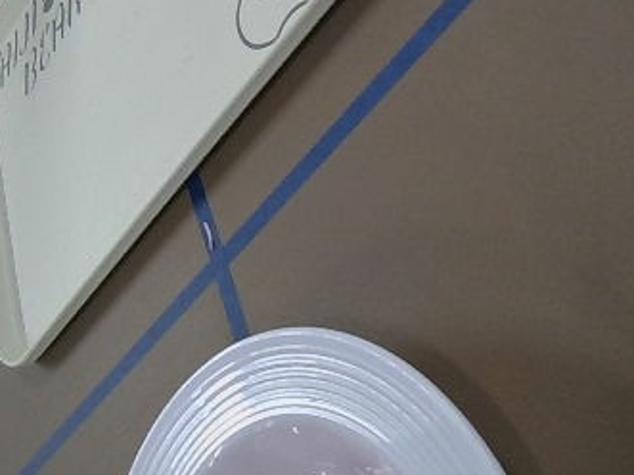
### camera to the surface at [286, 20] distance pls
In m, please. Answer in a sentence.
Relative to the camera, the surface at [286, 20] sits at a depth of 0.384 meters.

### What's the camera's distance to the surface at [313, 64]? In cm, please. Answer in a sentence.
The camera is separated from the surface at [313, 64] by 36.9 centimeters.

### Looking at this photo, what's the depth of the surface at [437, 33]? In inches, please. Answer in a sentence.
In this image, the depth of the surface at [437, 33] is roughly 12.5 inches.

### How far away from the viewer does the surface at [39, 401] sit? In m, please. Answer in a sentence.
The distance from the camera to the surface at [39, 401] is 0.508 meters.

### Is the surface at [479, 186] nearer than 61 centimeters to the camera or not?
yes

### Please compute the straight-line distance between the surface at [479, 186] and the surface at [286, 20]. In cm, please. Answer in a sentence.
The straight-line distance between the surface at [479, 186] and the surface at [286, 20] is 13.7 centimeters.

